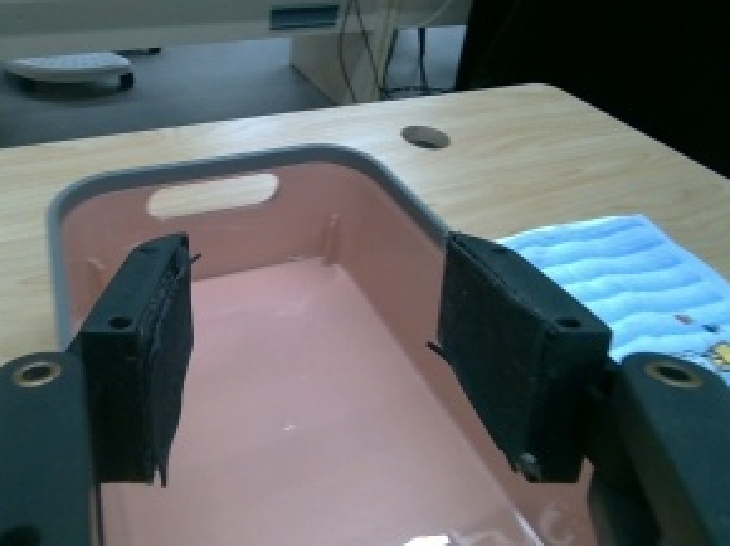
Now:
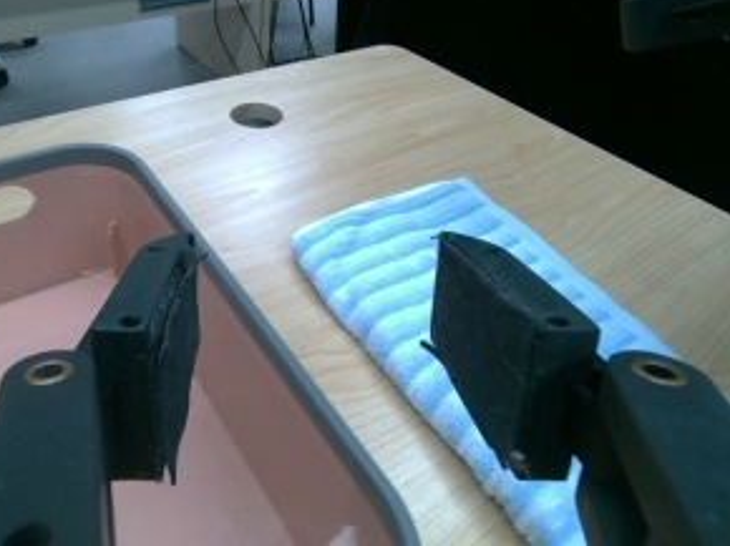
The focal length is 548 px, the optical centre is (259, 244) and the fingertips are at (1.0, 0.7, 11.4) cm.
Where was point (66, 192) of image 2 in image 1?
[306, 184]
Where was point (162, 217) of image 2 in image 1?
[404, 217]
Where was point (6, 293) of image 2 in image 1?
[233, 265]
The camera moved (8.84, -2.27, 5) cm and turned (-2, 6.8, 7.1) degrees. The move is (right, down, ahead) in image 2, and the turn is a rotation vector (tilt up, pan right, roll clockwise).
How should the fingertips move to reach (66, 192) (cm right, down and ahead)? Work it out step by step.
In image 1: (306, 184)
Lens distortion: small
Without the rotation = (306, 184) rotated by (2, -6.8, -7.1) degrees = (232, 163)
Shift in x = 232 - 66 = 166 px
Pixels from centre = 232 - 259 = -27 px
Depth = (focal length * move right - pixels from centre * move ahead) / shift = (548 * 8.84 - (-27) * 5) / 166 = (4844.32 - (-135)) / 166 = 4979.32 / 166 = 30.0 cm
Right of the camera = (x - centre x) * depth / focal length = (66 - 259) * 30.0 / 548 = -10.6 cm
Down from the camera = (y - centre y) * depth / focal length = (192 - 244) * 30.0 / 548 = -2.8 cm
From the fingertips = (right, down, depth) - fingertips = (-10.6, -2.8, 30.0) - (1.0, 0.7, 11.4) = (-11.6, -3.5, 18.6) cm
Would the fingertips close on that exact spot? no
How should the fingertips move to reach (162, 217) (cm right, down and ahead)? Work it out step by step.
In image 1: (404, 217)
Lens distortion: small
Without the rotation = (404, 217) rotated by (2, -6.8, -7.1) degrees = (331, 185)
Shift in x = 331 - 162 = 169 px
Pixels from centre = 331 - 259 = 72 px
Depth = (focal length * move right - pixels from centre * move ahead) / shift = (548 * 8.84 - 72 * 5) / 169 = (4844.32 - 360) / 169 = 4484.32 / 169 = 26.5 cm
Right of the camera = (x - centre x) * depth / focal length = (162 - 259) * 26.5 / 548 = -4.7 cm
Down from the camera = (y - centre y) * depth / focal length = (217 - 244) * 26.5 / 548 = -1.3 cm
From the fingertips = (right, down, depth) - fingertips = (-4.7, -1.3, 26.5) - (1.0, 0.7, 11.4) = (-5.7, -2.0, 15.1) cm
Would the fingertips close on that exact spot? no
